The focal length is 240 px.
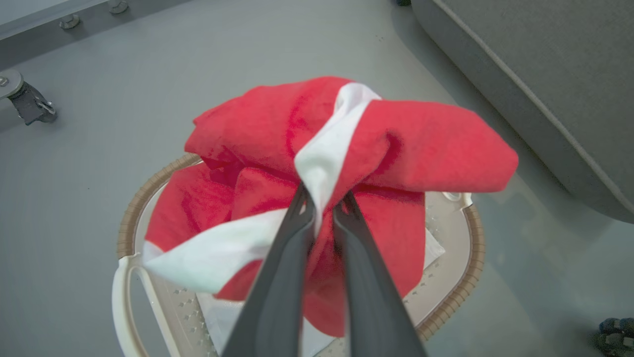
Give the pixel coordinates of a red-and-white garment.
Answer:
(426, 148)

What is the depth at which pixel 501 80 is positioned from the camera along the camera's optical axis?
376 mm

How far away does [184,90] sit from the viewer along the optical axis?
39.5 centimetres

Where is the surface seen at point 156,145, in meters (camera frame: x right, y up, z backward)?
(-0.248, 0.038, -0.364)

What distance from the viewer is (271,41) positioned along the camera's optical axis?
0.439 metres

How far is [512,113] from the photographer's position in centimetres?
39.7

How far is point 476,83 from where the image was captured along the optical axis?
0.432 metres

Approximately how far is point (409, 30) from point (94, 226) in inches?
24.61

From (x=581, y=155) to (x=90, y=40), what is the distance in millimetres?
812

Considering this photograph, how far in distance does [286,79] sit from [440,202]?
0.309 metres

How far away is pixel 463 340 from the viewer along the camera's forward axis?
1.039 ft

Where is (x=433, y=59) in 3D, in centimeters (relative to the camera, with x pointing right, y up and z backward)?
(21.9, 21.0, -45.6)

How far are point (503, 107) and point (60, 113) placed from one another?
2.412 feet

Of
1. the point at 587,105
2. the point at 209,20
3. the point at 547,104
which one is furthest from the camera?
the point at 209,20

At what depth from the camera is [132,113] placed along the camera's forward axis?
37.6 centimetres

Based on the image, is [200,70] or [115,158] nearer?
[115,158]

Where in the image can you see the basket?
(474, 278)

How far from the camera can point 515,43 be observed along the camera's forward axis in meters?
0.321

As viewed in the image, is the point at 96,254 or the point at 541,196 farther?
the point at 541,196
